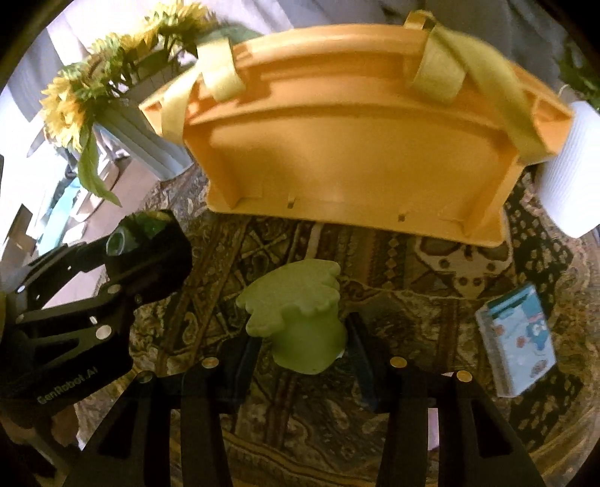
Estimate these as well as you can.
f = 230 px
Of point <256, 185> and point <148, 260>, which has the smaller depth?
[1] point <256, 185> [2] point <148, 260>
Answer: 2
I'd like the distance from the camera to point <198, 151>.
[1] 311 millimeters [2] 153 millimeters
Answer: 2
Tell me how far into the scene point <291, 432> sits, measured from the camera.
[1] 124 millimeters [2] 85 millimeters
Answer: 1
